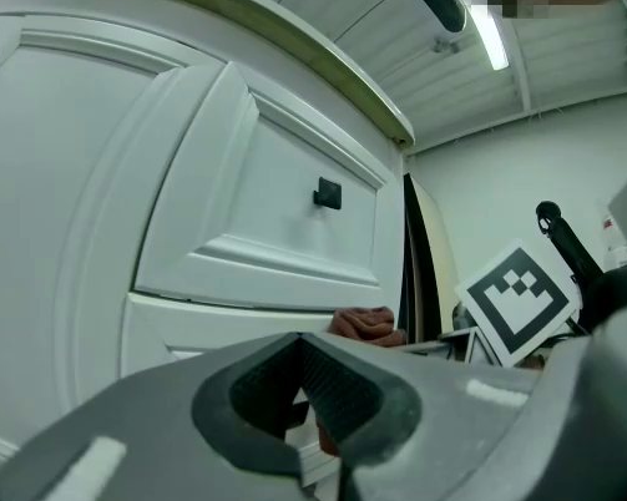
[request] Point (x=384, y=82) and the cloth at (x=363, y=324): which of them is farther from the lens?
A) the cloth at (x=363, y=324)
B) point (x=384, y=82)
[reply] B
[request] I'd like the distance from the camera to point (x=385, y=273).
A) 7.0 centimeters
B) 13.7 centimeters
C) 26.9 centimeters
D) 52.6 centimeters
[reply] C
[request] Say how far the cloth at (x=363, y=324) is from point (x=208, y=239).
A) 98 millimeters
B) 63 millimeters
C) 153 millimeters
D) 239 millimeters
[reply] C
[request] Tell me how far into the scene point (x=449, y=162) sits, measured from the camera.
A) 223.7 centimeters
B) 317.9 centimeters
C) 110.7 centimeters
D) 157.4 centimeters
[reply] A
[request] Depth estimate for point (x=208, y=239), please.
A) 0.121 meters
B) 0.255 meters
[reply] A
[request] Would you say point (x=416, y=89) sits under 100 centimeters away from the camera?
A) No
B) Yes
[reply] A
